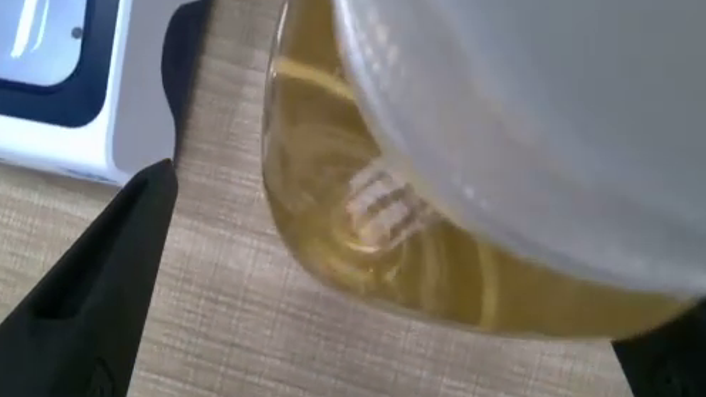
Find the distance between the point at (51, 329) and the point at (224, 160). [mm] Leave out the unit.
143
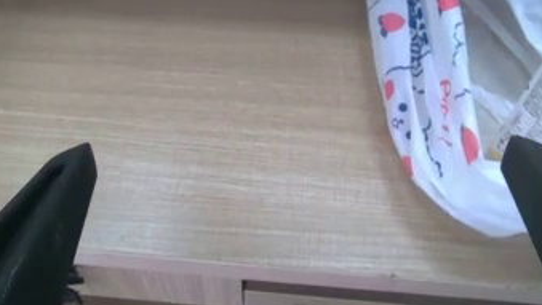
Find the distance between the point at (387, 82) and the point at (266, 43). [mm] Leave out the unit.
144
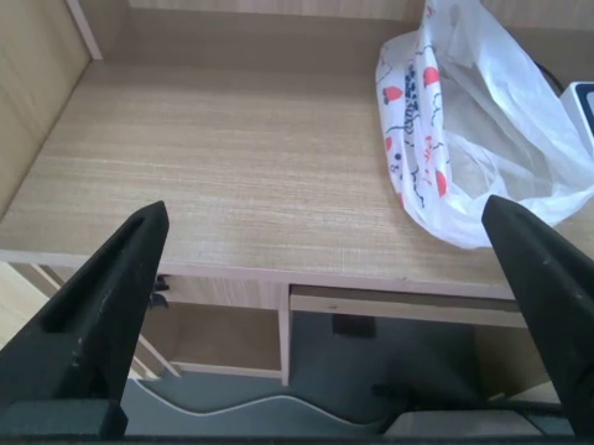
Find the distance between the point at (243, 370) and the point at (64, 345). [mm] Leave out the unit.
943
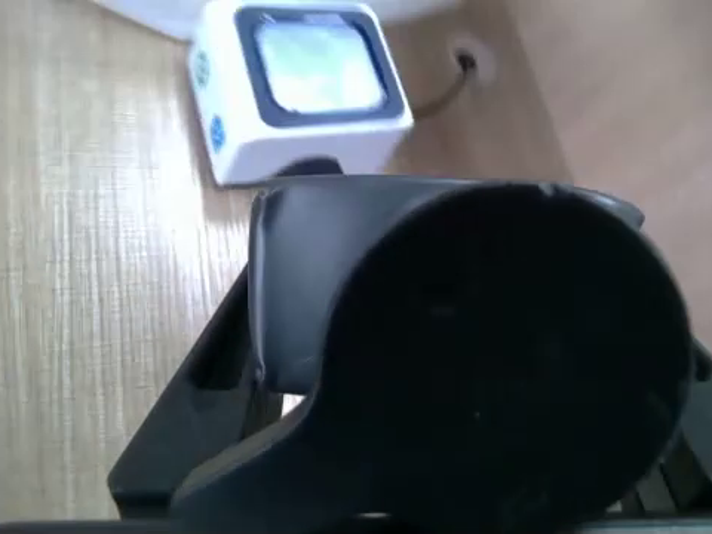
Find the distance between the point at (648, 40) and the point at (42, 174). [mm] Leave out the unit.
457
